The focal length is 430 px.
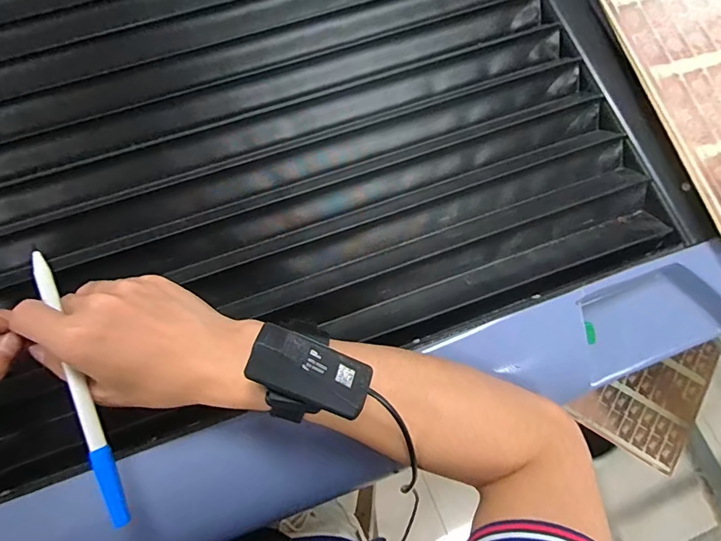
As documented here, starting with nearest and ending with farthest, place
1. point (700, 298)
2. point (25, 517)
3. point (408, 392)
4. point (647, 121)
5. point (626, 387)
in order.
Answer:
point (408, 392) → point (25, 517) → point (700, 298) → point (647, 121) → point (626, 387)

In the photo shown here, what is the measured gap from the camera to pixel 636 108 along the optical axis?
1.320ft

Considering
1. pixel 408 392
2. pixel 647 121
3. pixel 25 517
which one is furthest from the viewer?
pixel 647 121

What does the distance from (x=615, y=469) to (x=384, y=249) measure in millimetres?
1205

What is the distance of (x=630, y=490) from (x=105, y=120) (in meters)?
1.434

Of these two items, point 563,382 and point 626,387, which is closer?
point 563,382

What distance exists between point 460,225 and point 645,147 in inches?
7.20

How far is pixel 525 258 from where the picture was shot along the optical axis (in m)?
0.382

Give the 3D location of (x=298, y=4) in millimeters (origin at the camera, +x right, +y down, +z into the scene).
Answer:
(-62, -265, 432)

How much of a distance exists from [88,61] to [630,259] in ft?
1.696

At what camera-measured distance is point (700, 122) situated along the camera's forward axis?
37.9cm

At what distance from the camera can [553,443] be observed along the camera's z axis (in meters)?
0.274

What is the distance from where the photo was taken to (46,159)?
1.258 feet

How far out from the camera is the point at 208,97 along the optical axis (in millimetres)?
406

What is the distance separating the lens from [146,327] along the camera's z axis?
0.250 meters

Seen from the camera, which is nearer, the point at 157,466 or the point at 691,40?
the point at 157,466

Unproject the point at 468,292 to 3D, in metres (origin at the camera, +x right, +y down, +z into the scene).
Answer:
(0.094, 0.019, 0.378)

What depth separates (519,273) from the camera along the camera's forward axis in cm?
37.9

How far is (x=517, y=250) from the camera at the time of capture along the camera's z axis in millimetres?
383

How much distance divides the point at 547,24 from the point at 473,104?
0.369 ft

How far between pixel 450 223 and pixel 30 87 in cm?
40.4

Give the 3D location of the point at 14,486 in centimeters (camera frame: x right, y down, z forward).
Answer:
(-25.4, 15.9, 31.7)

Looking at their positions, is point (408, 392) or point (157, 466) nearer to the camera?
point (408, 392)
